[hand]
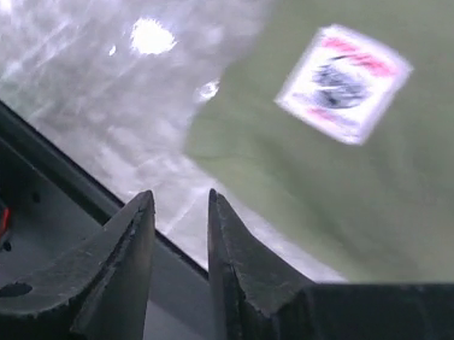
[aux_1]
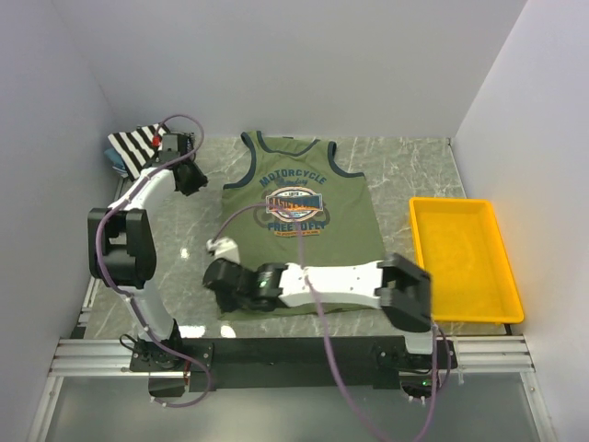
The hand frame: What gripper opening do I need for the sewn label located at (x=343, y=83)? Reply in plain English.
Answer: It's about 1.7 inches across.
